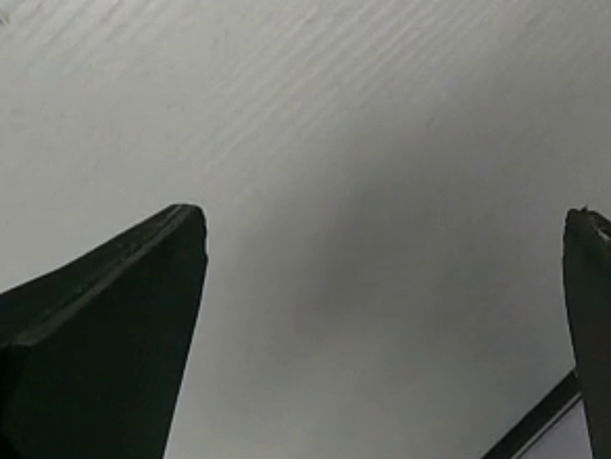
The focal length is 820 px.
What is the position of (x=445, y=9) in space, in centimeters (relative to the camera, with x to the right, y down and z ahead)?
(4.0, -6.4, 22.9)

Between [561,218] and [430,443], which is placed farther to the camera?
[430,443]

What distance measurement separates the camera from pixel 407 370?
26.6 centimetres

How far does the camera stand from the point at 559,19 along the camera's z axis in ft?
0.751

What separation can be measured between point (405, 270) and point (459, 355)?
0.034 m

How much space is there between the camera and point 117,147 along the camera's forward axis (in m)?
0.245

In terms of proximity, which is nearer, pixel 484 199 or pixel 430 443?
pixel 484 199

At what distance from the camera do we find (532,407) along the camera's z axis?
0.269 metres

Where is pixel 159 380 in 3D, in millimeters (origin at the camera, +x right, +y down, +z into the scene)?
(-22, 23, 133)

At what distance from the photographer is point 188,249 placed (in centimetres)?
14.7

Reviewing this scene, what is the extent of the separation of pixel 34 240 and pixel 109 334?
154 mm

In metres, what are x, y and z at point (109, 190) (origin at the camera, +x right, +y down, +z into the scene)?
(-0.057, -0.012, 0.249)

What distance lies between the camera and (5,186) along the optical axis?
25.0 cm

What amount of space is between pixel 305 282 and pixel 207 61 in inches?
2.88

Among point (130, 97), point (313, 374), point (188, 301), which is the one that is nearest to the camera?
point (188, 301)

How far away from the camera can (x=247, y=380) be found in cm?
26.8

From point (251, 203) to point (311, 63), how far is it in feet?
0.150

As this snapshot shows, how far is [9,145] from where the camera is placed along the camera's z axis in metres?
0.246

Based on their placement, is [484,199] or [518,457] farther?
[518,457]

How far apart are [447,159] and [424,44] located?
0.035m

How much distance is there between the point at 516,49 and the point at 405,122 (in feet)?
0.129

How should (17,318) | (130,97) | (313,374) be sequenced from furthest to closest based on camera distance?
(313,374)
(130,97)
(17,318)

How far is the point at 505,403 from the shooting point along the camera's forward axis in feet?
0.884
